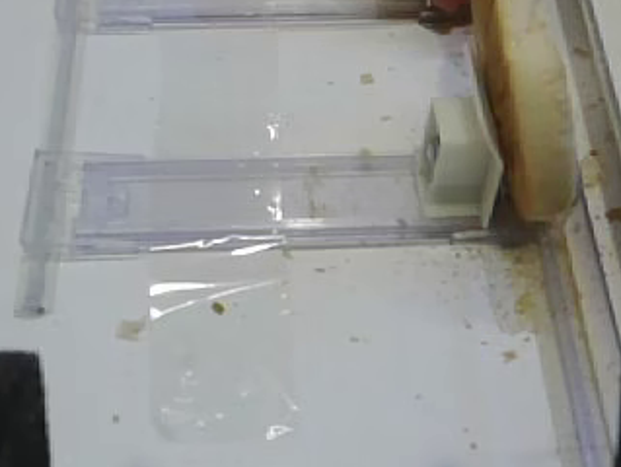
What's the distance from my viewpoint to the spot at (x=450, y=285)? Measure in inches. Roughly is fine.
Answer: 12
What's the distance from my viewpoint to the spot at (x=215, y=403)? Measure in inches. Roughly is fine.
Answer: 11
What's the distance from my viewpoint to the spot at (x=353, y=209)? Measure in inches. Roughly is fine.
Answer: 13
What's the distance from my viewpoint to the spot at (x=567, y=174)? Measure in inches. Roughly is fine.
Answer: 10
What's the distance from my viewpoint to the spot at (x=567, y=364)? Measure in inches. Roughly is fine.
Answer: 12
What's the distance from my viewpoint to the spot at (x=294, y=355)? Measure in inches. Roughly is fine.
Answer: 12
